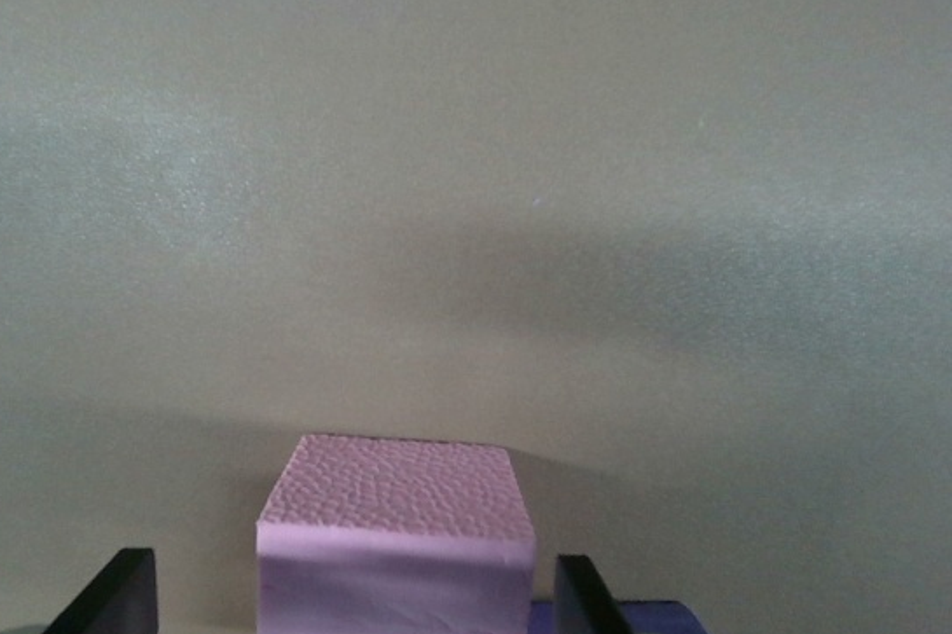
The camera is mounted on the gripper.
Q1. Tell the distance of the fingers tips to the pink cube seen at column 390, row 606. In cm, please.
A1. 2.2cm

